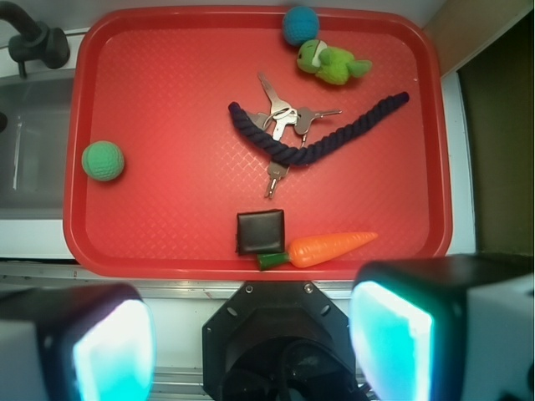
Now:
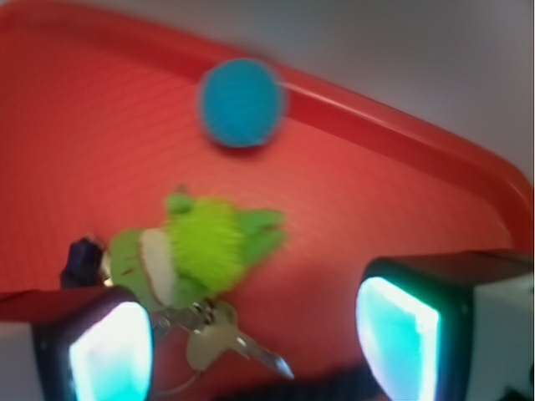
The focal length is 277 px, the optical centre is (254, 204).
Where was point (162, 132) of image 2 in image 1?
[246, 56]
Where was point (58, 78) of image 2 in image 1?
[179, 52]
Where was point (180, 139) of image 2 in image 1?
[256, 56]
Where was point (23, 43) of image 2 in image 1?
[146, 42]
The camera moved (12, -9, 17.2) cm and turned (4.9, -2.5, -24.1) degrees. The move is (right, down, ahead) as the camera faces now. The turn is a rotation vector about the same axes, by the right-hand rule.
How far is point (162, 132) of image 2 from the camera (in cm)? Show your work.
In image 1: (246, 56)
Lens distortion: small
Without the rotation = (246, 56) rotated by (-4.9, 2.5, 24.1) degrees = (312, 96)
Shift in x = 312 − 162 = 150 px
Pixels from centre = 312 − 254 = 58 px
Depth = (focal length × move right − pixels from centre × move ahead) ÷ shift = (277 × 12 − 58 × 17.2) ÷ 150 = (3324 − 997.6) ÷ 150 = 2326.4 ÷ 150 = 15.5 cm
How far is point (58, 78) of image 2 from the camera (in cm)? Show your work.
In image 1: (179, 52)
Lens distortion: too large to triangulate
Depth by eye ≈ 15.6 cm
